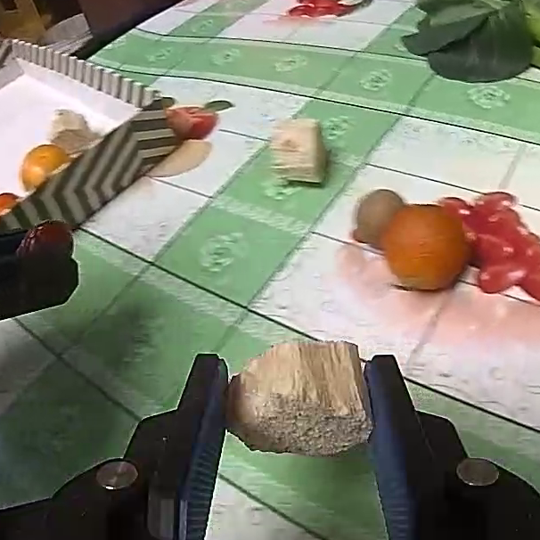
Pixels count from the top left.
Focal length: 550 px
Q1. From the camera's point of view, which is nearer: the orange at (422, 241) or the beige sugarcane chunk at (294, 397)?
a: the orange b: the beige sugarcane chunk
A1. b: the beige sugarcane chunk

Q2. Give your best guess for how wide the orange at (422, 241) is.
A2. 31 mm

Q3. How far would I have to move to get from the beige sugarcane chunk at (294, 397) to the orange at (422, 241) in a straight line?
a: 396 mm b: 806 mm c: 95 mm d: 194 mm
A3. c: 95 mm

